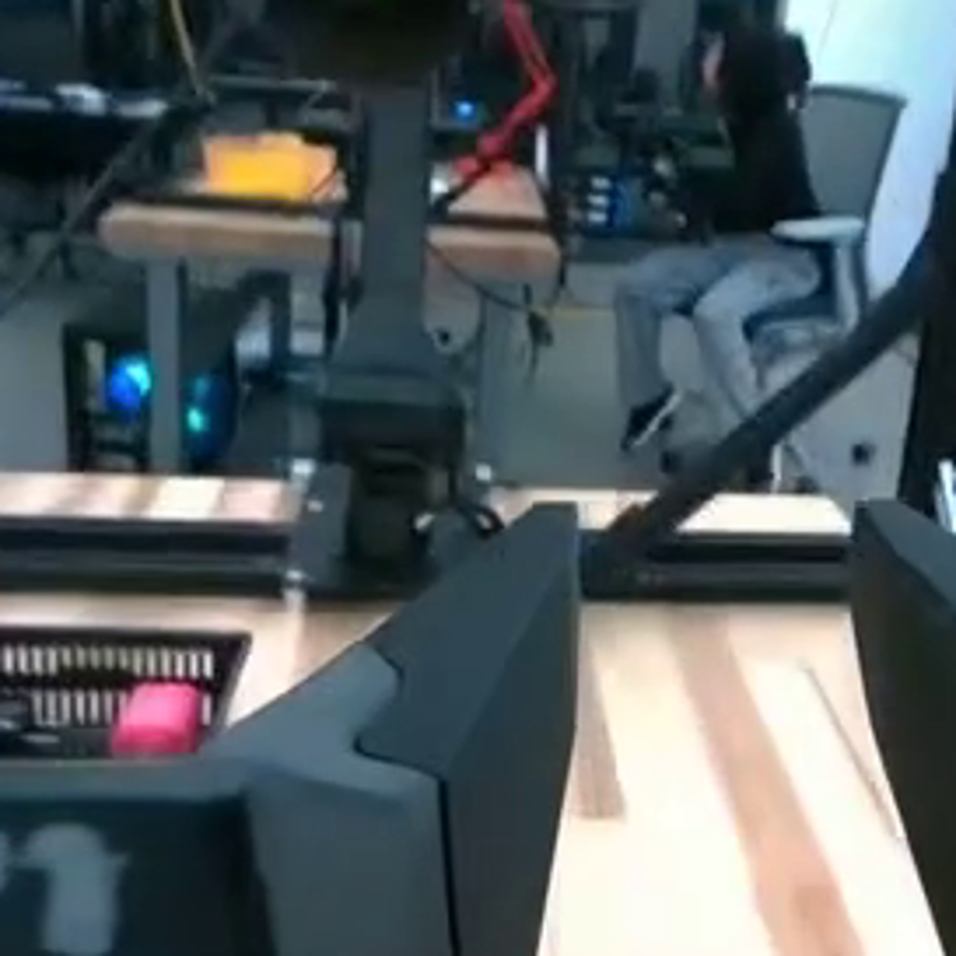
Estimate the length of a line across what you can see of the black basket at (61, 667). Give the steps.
Real size ≈ 4.8 cm
Edge pixels: (28, 627), (37, 725)
Apparent size = √((37 - 28)² + (725 - 627)²) = 98 px
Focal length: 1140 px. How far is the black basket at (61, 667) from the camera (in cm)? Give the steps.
Distance from the camera = focal length · real size / apparent size = 1140 · 4.8 / 98 = 55.8 cm
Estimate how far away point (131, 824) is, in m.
0.035
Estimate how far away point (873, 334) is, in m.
0.723
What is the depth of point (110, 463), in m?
2.484
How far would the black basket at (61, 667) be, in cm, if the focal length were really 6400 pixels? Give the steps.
Distance from the camera = focal length · real size / apparent size = 6400 · 4.8 / 98 = 313.5 cm
